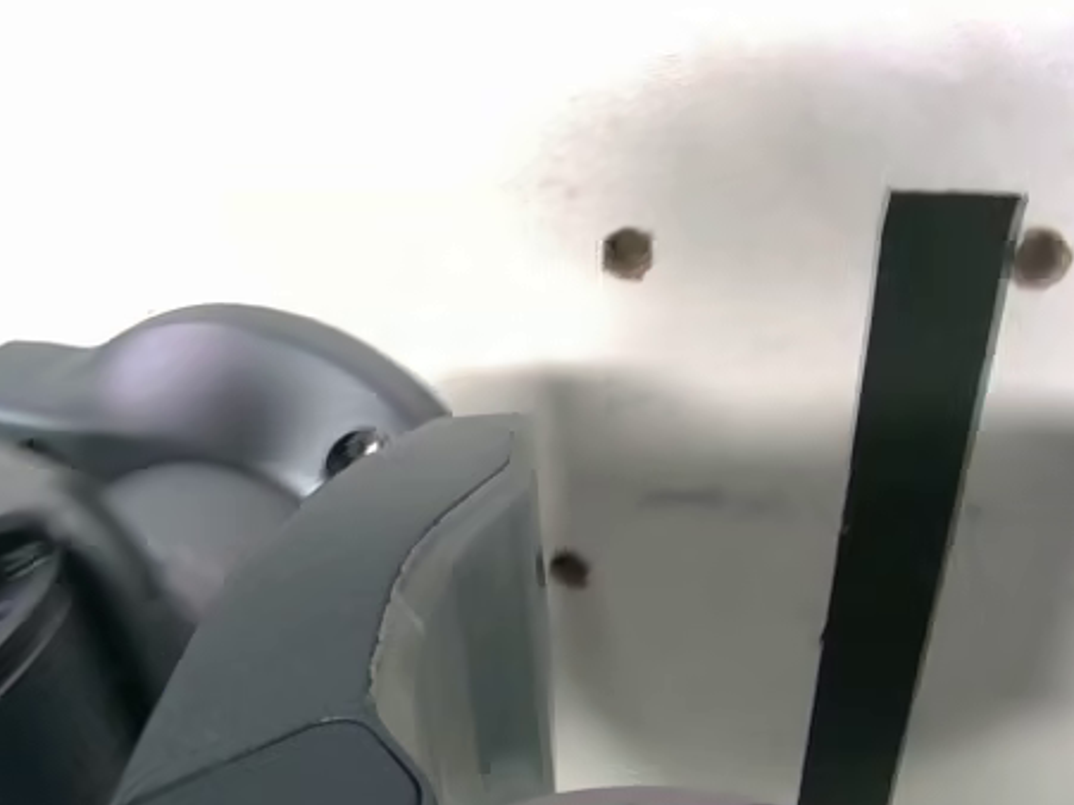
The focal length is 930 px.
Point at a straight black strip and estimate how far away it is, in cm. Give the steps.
Location: (920, 482)
Endpoints: (846, 494), (955, 517)
Size in the image = √((955 − 846)² + (517 − 494)²) = 111 px
Physical size ≈ 2.0 cm
Distance = focal length × physical size / size in the image = 930 × 2.0 / 111 = 16.8 cm
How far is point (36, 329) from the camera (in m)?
0.19
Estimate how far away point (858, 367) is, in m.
0.16
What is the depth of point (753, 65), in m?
0.14
